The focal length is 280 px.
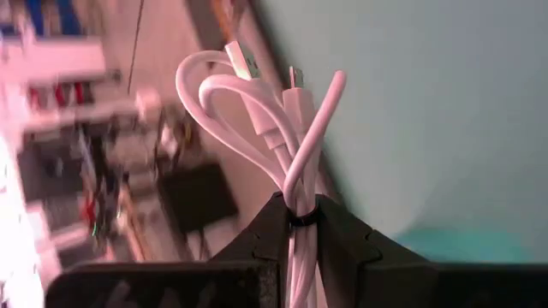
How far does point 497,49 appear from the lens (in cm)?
20.2

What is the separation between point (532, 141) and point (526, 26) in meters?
0.079

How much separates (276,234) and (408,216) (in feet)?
0.865

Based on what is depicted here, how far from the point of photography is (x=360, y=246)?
0.065 m

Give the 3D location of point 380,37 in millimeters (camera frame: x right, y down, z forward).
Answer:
(108, -124, 284)

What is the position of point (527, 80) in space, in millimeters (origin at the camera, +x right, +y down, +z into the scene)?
(174, -53, 191)

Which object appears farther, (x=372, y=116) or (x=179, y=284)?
(x=372, y=116)

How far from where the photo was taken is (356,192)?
13.49 inches

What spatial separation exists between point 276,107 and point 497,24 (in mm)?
215

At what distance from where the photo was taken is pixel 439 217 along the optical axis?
26.4cm

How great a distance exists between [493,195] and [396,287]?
23.2cm

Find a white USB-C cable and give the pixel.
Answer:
[274, 128]

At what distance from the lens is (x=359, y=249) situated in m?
0.064

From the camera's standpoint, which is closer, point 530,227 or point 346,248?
point 346,248

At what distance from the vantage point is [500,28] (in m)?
0.199

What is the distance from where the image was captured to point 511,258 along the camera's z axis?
8.56 inches

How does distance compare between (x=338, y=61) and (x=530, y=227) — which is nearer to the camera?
(x=530, y=227)

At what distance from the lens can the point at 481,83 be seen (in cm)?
21.5
